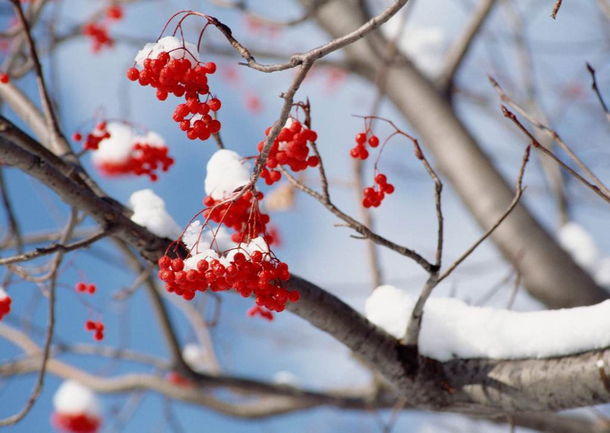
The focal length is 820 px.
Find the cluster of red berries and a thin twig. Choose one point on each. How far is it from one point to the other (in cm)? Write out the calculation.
Cluster of red berries: at (232, 276), depth ~ 60.0 cm
Thin twig: at (500, 220), depth ~ 65.8 cm
Difference across the image ~ 21.3 cm
Depth difference = 65.8 - 60.0 = 5.8 cm
Straight-line distance = sqrt(difference across the image**2 + depth difference**2) = sqrt(21.3**2 + 5.8**2) = 22.1 cm
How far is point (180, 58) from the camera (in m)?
0.599
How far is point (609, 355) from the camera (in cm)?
66.4
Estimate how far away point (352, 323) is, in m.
0.741
